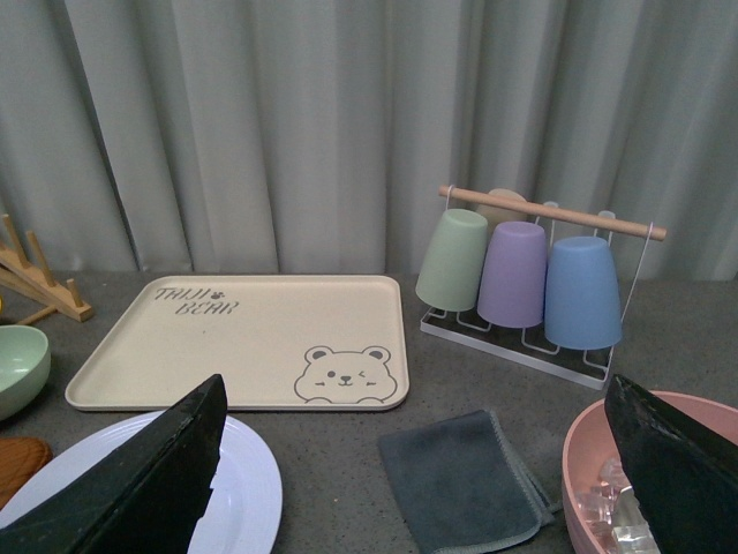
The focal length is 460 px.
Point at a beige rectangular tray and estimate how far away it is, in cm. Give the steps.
Position in the image: (293, 341)
Endpoints: (100, 343), (404, 343)
Size in pixels = 404 - 100 = 304 px
Actual size ≈ 39.6 cm
Distance = focal length · actual size / size in pixels = 460 · 39.6 / 304 = 59.9 cm
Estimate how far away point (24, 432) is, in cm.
47.7
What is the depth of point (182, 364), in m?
0.570
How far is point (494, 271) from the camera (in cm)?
52.6
